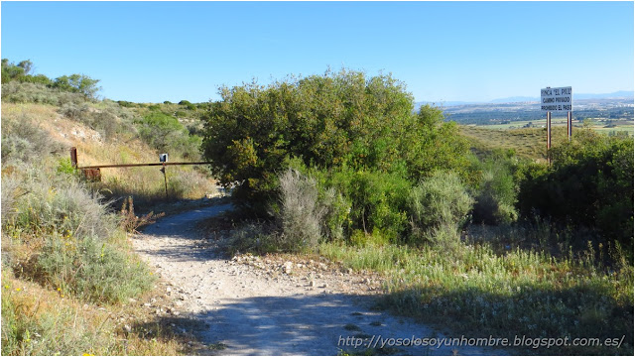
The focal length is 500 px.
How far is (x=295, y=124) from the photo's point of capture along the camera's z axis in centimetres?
1207

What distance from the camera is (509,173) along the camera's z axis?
17641mm

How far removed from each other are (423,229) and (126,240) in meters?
6.25

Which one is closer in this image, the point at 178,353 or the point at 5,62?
the point at 178,353

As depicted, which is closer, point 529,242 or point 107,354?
point 107,354

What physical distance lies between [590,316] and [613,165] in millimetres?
4534

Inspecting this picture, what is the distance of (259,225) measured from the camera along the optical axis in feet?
36.0

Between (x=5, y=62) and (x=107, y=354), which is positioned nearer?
(x=107, y=354)

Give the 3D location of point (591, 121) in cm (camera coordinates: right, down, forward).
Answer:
(1145, -238, 2077)

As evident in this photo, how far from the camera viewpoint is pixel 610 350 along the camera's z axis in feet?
17.2

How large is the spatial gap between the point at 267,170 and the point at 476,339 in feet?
23.0

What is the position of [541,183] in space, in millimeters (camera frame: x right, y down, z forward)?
(5060, 123, 11250)

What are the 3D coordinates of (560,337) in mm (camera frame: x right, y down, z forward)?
(2692, 1767, 5520)

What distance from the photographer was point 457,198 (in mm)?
10656

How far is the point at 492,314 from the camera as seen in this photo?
20.3ft

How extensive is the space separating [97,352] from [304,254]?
4.96m

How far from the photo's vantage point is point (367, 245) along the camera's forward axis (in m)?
10.1

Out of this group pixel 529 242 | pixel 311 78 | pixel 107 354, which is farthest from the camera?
pixel 311 78

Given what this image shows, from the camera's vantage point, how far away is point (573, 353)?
5.24 metres

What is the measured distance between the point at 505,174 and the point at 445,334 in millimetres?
11930

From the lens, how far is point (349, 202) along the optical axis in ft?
35.0

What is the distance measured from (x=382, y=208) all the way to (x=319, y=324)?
478 centimetres

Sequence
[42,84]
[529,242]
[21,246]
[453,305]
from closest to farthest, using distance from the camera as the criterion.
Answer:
[453,305]
[21,246]
[529,242]
[42,84]
